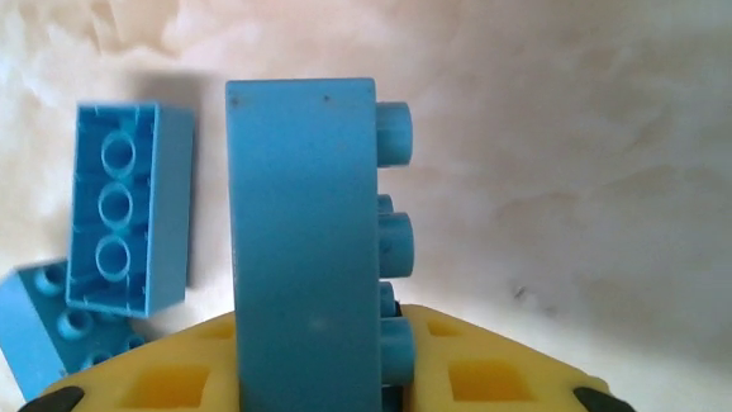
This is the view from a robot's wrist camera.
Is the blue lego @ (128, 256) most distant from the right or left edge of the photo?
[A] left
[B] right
[B]
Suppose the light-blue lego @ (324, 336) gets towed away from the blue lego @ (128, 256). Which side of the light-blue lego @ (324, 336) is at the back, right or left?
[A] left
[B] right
[A]
